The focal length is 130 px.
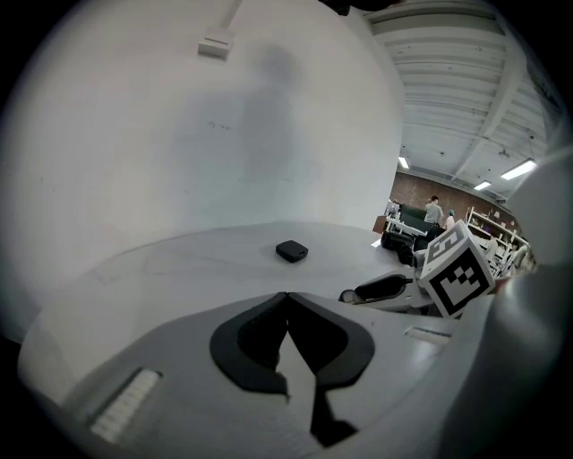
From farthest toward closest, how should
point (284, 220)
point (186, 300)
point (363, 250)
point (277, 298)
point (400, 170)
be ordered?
point (400, 170)
point (284, 220)
point (363, 250)
point (186, 300)
point (277, 298)

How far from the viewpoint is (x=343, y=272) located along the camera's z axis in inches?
12.34

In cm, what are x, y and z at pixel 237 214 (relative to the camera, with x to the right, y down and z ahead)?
(-16.4, -5.5, 44.6)

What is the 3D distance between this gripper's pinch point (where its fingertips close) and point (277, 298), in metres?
0.02

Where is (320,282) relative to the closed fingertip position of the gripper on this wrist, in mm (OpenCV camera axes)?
(66, 59, 164)

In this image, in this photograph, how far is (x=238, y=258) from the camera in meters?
0.30

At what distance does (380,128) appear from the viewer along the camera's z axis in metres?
0.76

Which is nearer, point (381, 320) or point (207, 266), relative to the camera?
point (381, 320)

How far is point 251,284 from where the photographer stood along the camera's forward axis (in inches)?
9.48

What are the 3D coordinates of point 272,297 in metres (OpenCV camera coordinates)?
(-0.010, 0.051, 0.096)

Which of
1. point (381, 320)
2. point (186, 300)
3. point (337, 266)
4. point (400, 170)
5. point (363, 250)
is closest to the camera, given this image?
point (381, 320)

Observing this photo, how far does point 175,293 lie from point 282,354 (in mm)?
195

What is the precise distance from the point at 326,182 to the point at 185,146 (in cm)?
59.1

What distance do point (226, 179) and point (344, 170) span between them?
0.62m

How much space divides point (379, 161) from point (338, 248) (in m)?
0.99

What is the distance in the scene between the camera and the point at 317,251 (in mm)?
392

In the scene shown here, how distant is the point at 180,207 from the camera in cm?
32.8

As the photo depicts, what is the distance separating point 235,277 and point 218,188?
273 millimetres

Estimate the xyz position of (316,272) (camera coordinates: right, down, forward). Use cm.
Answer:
(7.2, 9.9, 30.2)

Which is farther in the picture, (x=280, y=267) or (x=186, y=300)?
(x=280, y=267)

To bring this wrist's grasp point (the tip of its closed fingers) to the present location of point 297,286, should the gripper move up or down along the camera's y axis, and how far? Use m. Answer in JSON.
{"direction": "down", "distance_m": 0.057}

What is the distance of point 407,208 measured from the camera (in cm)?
245.5

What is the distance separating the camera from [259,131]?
368mm

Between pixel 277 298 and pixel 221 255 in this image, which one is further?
pixel 221 255

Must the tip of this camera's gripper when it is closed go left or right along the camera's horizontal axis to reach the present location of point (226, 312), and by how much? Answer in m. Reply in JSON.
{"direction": "left", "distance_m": 0.044}

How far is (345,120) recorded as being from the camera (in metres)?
0.55

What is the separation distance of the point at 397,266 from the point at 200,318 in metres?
0.53
